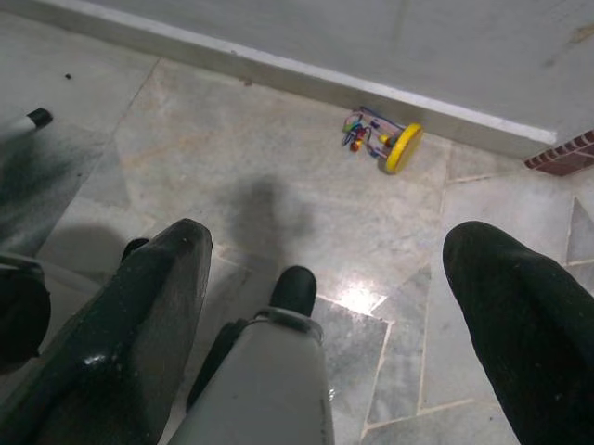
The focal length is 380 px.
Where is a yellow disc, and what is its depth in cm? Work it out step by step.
Location: (406, 144)
Edge pixels: (390, 172), (418, 124)
Apparent size = √((418 - 390)² + (172 - 124)²) = 56 px
Physical size ≈ 8.2 cm
Depth = focal length · physical size / apparent size = 380 · 8.2 / 56 = 55.6 cm
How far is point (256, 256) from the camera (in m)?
0.640
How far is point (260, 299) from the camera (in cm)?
63.0
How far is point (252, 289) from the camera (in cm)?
63.3
